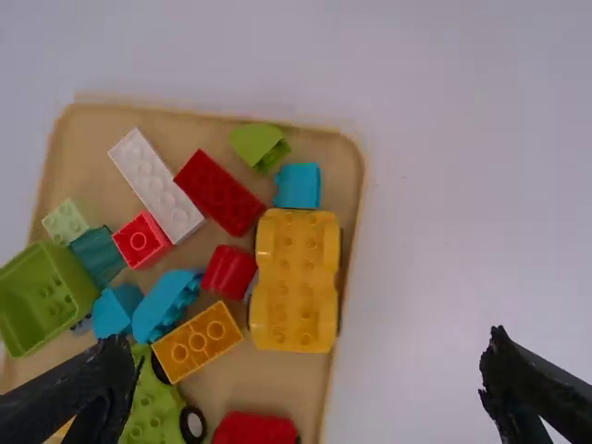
What's the depth to the white brick at (156, 185)? Approx. 28.9 centimeters.
Give an estimate of the overall length of the orange brick at (198, 340). Approx. 6.4 centimeters.
how wide would u say the orange brick at (198, 340) is Approx. 3.3 centimeters.
To pick up the white brick at (156, 185), how wide is it across? Approx. 3.3 centimeters.
